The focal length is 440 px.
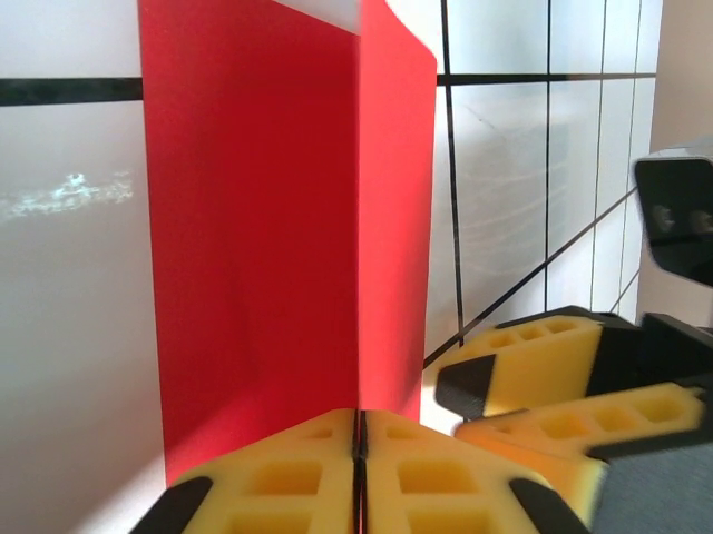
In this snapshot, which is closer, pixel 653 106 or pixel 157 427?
pixel 157 427

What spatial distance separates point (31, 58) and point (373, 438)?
0.08 metres

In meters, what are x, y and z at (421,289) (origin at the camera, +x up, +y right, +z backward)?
(-0.007, 0.024, -0.157)

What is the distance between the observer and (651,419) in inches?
4.48

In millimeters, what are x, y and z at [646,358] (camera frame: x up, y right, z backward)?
(-33, 107, -159)

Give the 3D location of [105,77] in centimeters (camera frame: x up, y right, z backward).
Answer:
(3.4, -4.4, -7.6)

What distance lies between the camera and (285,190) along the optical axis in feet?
0.35

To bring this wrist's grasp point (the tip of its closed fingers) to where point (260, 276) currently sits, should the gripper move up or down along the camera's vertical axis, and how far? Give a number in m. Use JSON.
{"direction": "up", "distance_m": 0.033}

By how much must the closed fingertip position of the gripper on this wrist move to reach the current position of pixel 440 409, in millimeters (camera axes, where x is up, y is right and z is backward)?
(-23, 34, -86)

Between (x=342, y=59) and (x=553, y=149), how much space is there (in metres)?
0.17

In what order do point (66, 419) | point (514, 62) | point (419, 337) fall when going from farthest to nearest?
point (514, 62) > point (419, 337) > point (66, 419)

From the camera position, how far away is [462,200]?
0.570 ft

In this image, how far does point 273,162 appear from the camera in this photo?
0.338 feet

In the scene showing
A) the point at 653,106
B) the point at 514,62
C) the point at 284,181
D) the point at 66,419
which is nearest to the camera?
the point at 66,419

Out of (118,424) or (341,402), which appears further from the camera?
(341,402)

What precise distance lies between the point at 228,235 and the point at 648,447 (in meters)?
0.11

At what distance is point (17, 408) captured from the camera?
0.07 metres

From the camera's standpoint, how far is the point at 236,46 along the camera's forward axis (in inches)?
3.63

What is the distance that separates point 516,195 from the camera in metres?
0.21

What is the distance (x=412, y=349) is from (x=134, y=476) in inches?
3.76

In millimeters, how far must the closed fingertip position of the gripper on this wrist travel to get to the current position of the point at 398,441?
20

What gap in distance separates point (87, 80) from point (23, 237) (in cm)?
2.8

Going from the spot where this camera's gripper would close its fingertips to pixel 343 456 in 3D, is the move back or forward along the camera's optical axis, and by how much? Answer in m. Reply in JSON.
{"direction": "back", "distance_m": 0.023}

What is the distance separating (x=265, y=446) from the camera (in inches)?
2.91

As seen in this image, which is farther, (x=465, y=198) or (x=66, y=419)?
(x=465, y=198)

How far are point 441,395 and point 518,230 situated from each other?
0.10 m

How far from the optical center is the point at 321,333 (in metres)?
0.12
